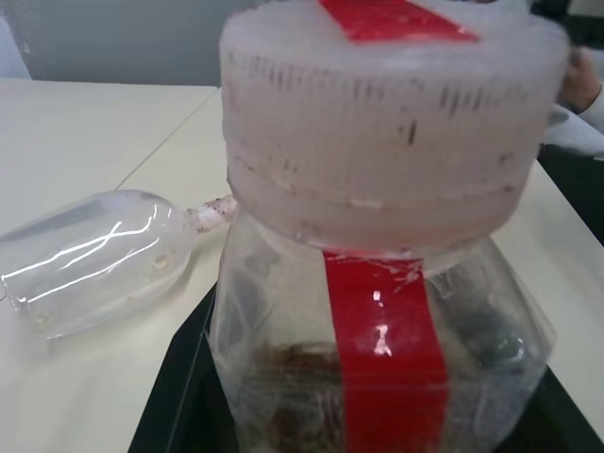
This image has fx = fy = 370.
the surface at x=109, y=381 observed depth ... 7.2in
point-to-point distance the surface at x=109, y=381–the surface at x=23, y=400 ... 1.6in
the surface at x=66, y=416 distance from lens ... 6.8in
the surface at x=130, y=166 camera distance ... 14.1in
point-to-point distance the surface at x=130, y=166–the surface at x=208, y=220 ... 7.4in
